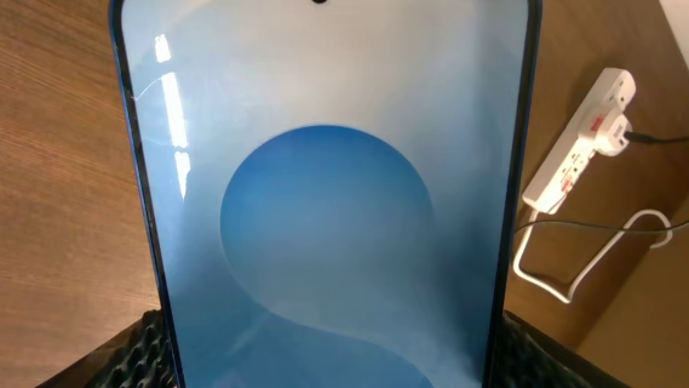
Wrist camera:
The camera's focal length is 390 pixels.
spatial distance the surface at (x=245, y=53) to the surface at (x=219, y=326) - 57 millimetres.
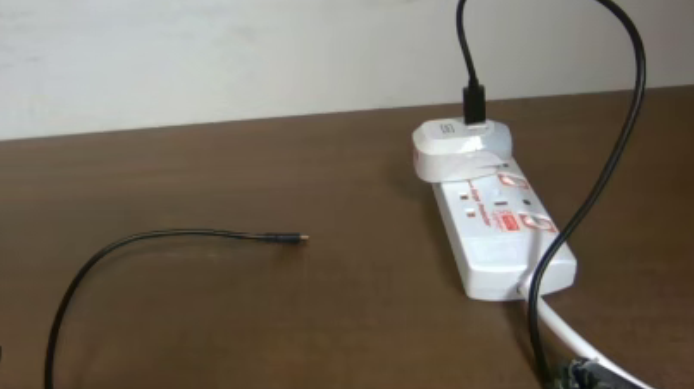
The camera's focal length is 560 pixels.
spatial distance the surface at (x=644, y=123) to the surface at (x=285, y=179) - 340 millimetres.
